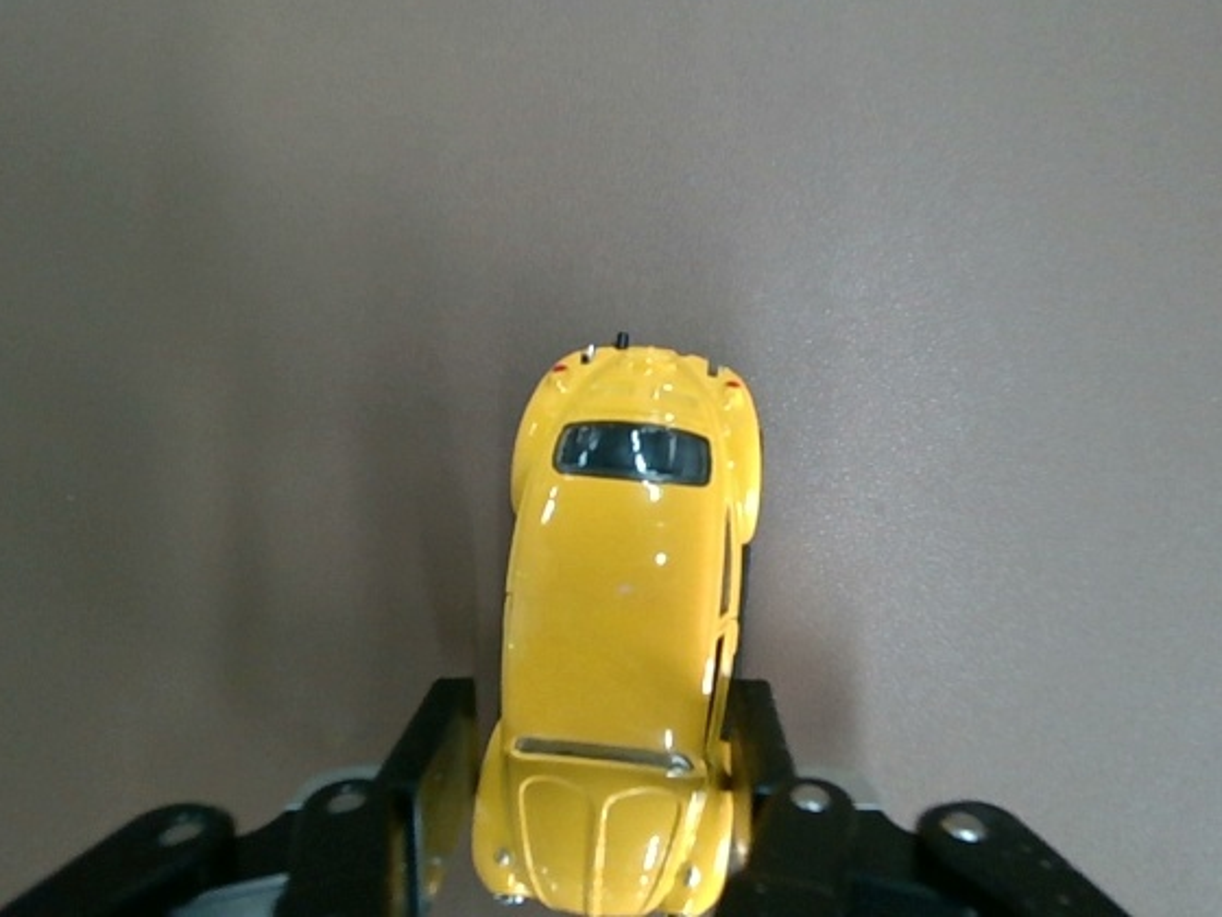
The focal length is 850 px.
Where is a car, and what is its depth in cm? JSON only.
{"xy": [609, 802], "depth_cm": 12.8}
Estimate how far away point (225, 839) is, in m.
0.11
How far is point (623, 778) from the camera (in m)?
0.13
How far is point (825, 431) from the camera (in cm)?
16.9
